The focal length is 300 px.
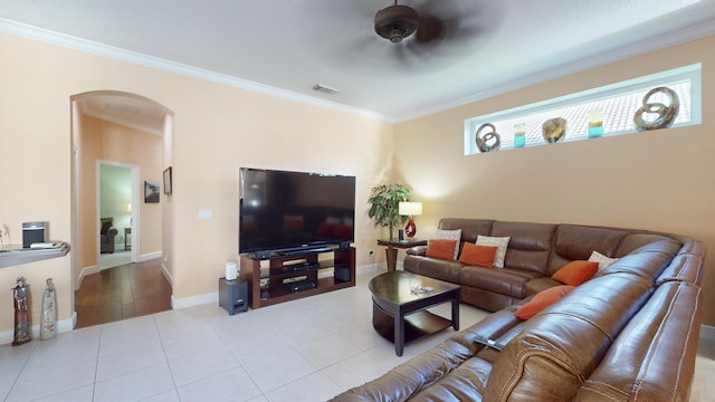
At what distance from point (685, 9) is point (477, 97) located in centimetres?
217

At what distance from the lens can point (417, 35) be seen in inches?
102

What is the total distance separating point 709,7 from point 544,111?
1592mm

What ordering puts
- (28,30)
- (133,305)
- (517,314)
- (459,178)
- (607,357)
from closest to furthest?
(607,357) → (517,314) → (28,30) → (133,305) → (459,178)

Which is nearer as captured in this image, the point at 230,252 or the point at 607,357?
the point at 607,357

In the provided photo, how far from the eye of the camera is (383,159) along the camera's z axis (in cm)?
560

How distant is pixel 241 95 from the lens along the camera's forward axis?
396 cm

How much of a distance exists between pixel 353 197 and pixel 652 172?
11.2ft

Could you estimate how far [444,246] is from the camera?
13.5 feet

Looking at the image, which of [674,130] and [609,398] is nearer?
[609,398]

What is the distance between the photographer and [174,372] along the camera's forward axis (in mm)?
2258

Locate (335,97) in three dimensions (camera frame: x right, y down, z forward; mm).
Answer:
(-336, -1594, 4586)

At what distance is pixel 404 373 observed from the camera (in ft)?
4.46

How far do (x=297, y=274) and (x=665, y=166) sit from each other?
420 centimetres

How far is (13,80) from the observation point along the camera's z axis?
273cm

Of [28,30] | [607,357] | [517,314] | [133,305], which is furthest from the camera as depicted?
[133,305]

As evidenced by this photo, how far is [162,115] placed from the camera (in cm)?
486

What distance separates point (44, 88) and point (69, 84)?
198mm

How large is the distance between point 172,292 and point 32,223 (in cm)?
161

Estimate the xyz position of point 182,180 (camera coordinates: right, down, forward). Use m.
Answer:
(-2.09, -0.25, 3.55)

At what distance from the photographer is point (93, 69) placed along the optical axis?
3055 millimetres

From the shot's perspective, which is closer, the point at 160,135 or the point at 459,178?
the point at 459,178

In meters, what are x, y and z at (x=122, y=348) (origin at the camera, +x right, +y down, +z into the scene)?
(-2.05, 1.29, 2.60)
